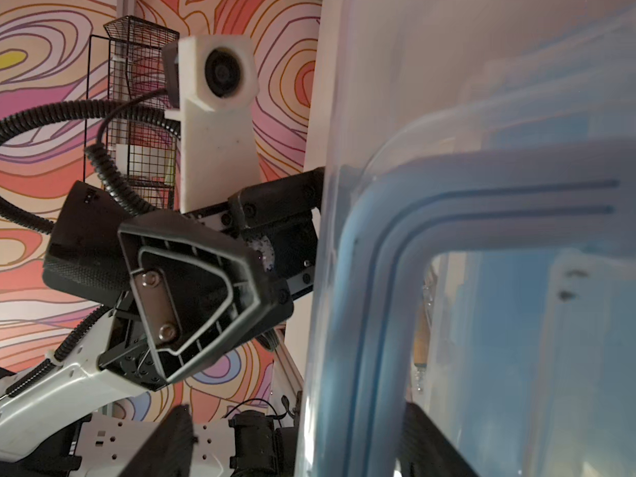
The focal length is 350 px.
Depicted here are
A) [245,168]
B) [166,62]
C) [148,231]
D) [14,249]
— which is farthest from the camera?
[14,249]

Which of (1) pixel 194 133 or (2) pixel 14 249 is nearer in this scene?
(1) pixel 194 133

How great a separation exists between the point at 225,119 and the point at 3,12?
72.3cm

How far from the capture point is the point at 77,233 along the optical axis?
0.192 meters

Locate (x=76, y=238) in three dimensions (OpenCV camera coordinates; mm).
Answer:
(-143, 0, 192)

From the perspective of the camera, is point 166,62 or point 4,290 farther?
point 4,290

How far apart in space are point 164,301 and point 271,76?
0.704 m

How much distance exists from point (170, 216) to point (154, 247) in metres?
0.013

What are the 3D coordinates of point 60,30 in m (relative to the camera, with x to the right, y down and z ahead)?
(-0.483, -0.367, 0.595)

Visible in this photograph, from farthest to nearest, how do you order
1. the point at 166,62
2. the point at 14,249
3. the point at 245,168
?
1. the point at 14,249
2. the point at 245,168
3. the point at 166,62

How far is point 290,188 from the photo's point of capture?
7.57 inches

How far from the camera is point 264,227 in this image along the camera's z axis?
0.186 m

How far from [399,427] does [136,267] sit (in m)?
0.109

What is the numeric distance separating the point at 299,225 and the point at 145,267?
0.089m

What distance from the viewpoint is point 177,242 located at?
121 mm

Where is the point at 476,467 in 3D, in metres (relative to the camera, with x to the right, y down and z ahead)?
(0.111, 0.152, 0.263)

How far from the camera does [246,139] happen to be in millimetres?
186

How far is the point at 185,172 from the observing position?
175 mm

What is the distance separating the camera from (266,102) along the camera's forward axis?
29.33 inches

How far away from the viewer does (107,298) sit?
21.9cm

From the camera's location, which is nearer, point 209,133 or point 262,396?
point 209,133

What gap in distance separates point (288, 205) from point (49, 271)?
0.482ft

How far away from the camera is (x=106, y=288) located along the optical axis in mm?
210
